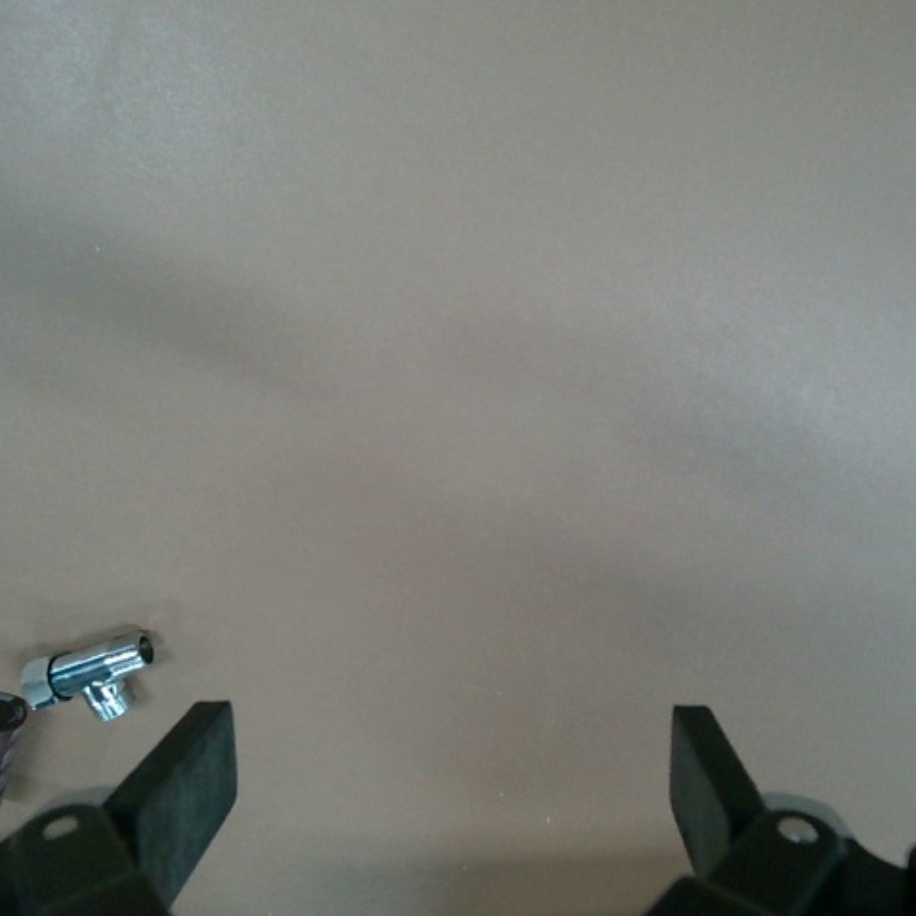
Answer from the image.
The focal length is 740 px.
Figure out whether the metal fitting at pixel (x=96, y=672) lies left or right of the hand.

left

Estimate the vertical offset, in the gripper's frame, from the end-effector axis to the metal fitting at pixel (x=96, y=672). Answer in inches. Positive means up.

-2.2

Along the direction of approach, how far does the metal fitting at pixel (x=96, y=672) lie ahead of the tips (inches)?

7.6

